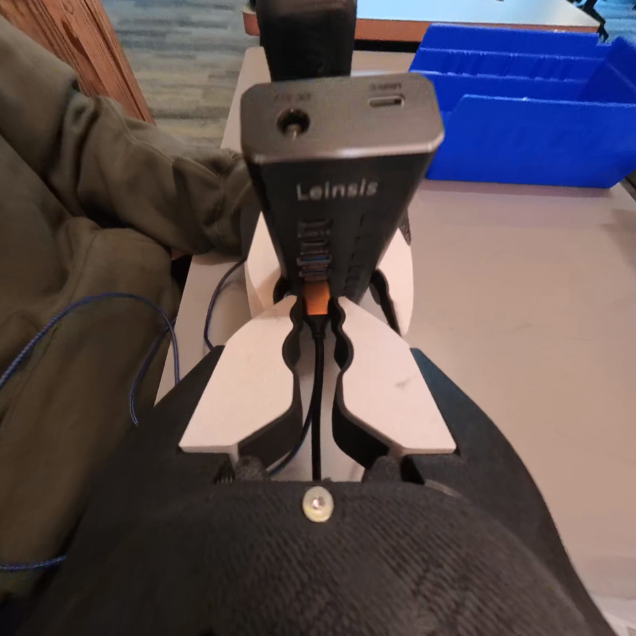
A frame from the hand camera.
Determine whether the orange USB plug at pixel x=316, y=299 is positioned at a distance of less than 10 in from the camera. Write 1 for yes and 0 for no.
1
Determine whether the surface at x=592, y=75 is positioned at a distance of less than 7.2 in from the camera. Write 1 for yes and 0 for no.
0
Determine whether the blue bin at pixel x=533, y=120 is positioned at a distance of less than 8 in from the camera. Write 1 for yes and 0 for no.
0
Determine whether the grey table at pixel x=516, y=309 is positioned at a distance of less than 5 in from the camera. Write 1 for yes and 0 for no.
0
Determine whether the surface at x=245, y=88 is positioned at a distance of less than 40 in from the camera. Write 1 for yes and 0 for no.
1
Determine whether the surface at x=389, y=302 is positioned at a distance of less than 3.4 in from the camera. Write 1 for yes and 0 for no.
0
